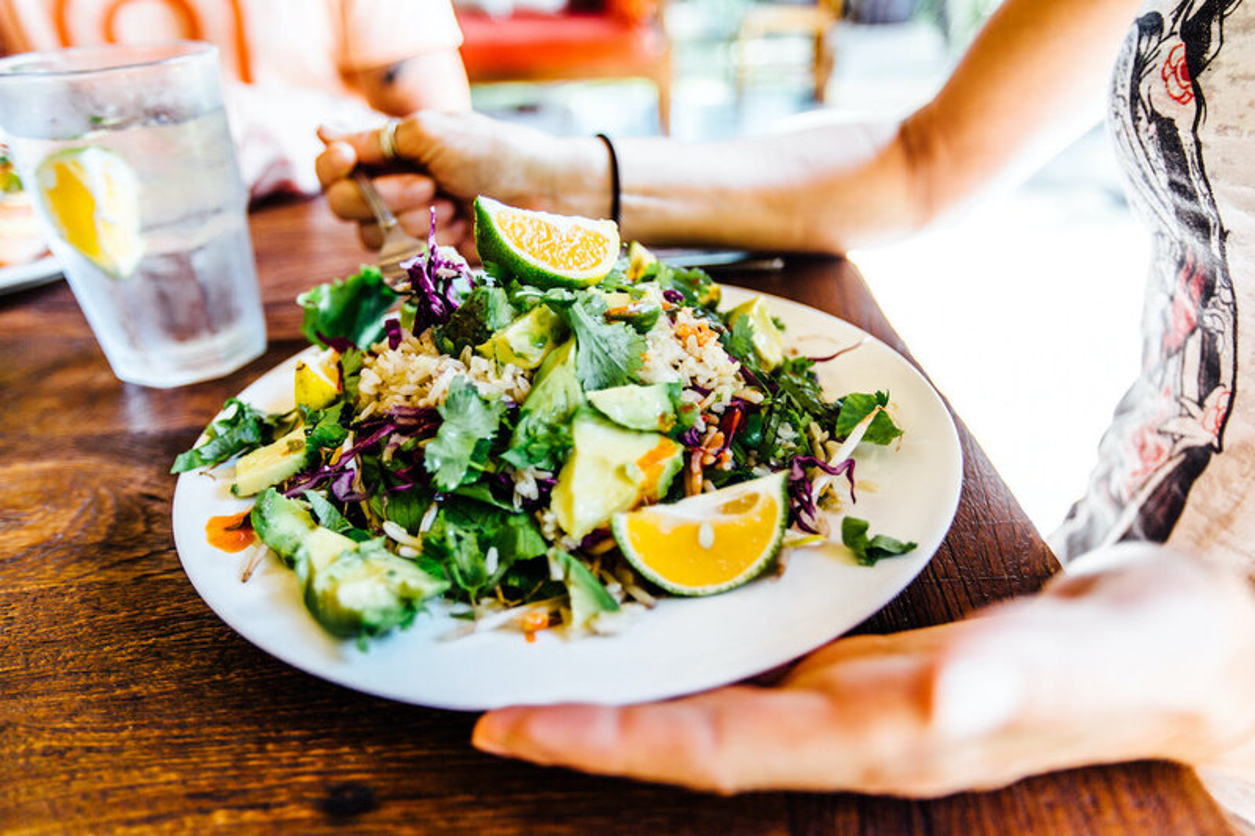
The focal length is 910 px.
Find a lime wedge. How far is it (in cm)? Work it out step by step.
Position in the image: (545, 245)
Edges: (476, 229), (615, 259)
Apparent span = √((615 − 476)² + (259 − 229)²) = 142 px
Physical span ≈ 5.9 cm
Depth = focal length × physical span ÷ apparent span = 910 × 5.9 ÷ 142 = 37.8 cm
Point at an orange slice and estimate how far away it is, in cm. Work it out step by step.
Position in the image: (708, 537)
Edges: (626, 557), (788, 515)
Apparent span = √((788 − 626)² + (557 − 515)²) = 167 px
Physical span ≈ 5.3 cm
Depth = focal length × physical span ÷ apparent span = 910 × 5.3 ÷ 167 = 28.9 cm
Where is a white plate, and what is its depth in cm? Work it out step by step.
Position in the image: (658, 632)
Edges: (231, 626), (953, 513)
Apparent span = √((953 − 231)² + (626 − 513)²) = 731 px
Physical span ≈ 21.3 cm
Depth = focal length × physical span ÷ apparent span = 910 × 21.3 ÷ 731 = 26.5 cm
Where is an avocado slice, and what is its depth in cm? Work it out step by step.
Position in the image: (342, 571)
Edges: (251, 513), (413, 617)
Apparent span = √((413 − 251)² + (617 − 513)²) = 193 px
Physical span ≈ 5.7 cm
Depth = focal length × physical span ÷ apparent span = 910 × 5.7 ÷ 193 = 26.9 cm
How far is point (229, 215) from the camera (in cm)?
47.7
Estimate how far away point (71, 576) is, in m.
0.336
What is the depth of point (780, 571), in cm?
28.4
